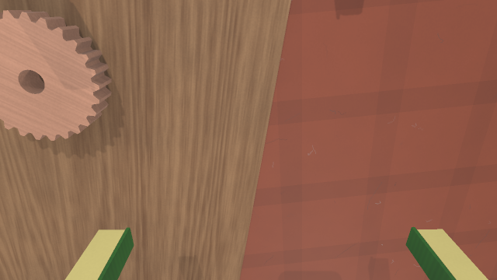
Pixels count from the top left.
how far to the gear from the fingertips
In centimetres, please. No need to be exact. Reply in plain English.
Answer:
roughly 11 centimetres
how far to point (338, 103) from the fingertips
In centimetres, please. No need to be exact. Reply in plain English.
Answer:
roughly 8 centimetres
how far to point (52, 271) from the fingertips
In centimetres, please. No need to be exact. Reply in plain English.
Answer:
roughly 17 centimetres
